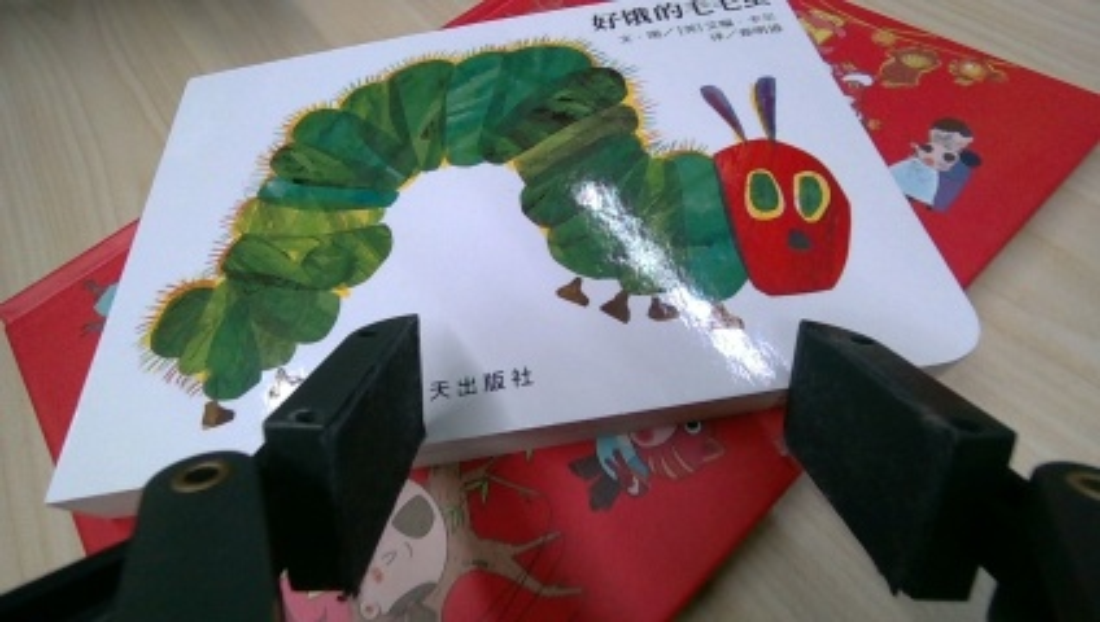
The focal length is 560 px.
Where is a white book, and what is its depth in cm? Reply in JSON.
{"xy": [520, 221], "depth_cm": 12.3}
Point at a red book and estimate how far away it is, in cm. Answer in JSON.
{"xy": [1039, 128], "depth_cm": 13.7}
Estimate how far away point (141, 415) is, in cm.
10.2
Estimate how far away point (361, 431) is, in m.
0.07
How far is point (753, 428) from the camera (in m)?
0.11
